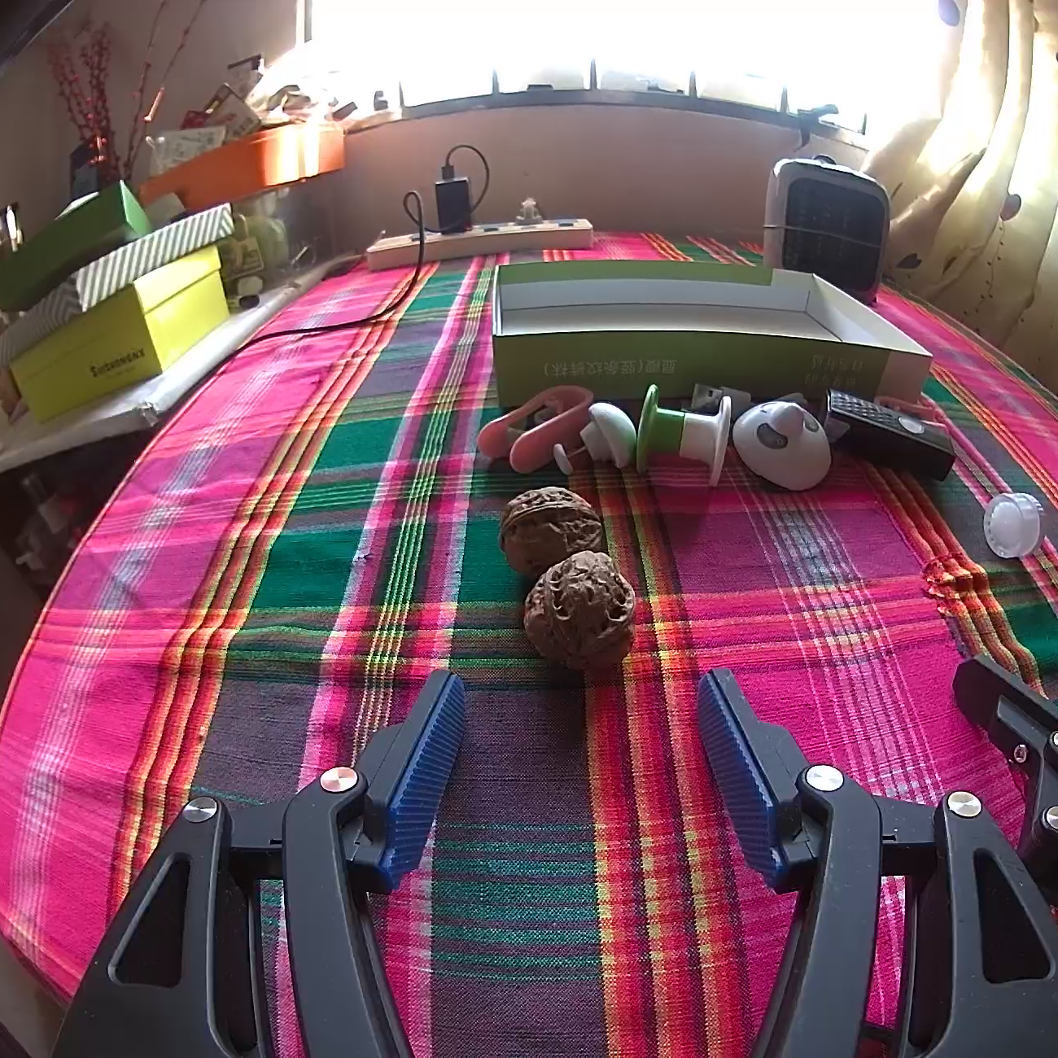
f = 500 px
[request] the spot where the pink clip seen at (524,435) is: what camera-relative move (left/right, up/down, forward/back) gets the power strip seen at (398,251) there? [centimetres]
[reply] right by 18.1 cm; down by 29.0 cm; back by 27.7 cm
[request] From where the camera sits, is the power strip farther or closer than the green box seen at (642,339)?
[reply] farther
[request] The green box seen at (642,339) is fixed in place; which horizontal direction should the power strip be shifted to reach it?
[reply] right
